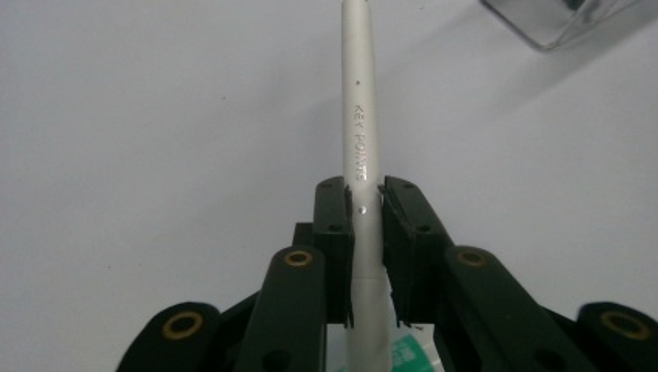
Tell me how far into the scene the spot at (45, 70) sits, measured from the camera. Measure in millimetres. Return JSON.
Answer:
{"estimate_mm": 197}
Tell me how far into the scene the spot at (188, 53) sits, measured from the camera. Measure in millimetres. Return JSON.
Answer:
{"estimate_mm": 200}
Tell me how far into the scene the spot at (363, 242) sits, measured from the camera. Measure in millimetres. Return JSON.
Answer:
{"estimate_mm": 87}
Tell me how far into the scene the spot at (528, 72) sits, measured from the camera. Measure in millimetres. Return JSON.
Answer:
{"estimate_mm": 189}
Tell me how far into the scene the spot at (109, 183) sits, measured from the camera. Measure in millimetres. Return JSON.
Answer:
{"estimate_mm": 166}
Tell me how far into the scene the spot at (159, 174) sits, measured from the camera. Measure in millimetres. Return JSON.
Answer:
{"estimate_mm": 168}
